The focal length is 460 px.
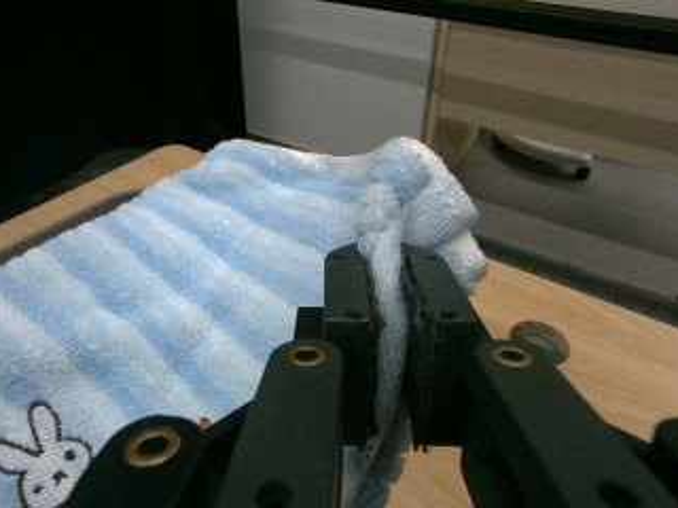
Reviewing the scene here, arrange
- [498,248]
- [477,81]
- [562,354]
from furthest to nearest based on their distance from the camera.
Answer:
[498,248]
[477,81]
[562,354]

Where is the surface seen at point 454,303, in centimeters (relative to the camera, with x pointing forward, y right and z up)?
(8.2, 2.1, -0.9)

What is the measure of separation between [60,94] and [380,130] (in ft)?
3.191

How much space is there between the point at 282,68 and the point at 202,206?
5.025 ft

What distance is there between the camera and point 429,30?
1.264m

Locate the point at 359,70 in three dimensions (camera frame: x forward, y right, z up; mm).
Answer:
(1433, 63, 571)

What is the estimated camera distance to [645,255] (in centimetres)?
140.0

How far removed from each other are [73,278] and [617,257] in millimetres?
1559

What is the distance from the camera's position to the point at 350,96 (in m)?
1.499

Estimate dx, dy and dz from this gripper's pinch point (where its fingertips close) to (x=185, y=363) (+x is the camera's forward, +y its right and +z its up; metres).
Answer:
(0.008, -0.049, -0.022)

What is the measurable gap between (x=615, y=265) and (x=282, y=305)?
58.59 inches

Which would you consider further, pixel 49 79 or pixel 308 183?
pixel 49 79

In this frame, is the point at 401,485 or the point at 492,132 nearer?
the point at 401,485

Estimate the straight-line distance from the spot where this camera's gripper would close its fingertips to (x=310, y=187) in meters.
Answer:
0.077

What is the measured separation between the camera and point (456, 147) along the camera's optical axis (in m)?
1.715

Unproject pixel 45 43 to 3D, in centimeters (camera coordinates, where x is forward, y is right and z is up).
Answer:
(125.3, -80.3, 57.7)

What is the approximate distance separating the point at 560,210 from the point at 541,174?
24.7cm

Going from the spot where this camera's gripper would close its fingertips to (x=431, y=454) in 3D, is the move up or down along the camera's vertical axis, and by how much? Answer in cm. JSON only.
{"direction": "down", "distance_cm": 13.0}

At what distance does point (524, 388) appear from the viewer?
0.200 ft

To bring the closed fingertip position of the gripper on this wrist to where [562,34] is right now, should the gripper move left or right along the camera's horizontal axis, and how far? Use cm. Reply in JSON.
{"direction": "right", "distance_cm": 42.2}

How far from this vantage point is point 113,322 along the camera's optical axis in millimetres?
127

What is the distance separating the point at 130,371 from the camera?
117 millimetres

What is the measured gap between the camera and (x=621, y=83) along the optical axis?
3.677ft

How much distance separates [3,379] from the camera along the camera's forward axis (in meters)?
0.108

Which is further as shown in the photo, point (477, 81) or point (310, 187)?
point (477, 81)

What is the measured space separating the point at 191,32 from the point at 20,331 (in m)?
1.435

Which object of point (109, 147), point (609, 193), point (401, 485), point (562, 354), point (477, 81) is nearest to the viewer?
point (401, 485)
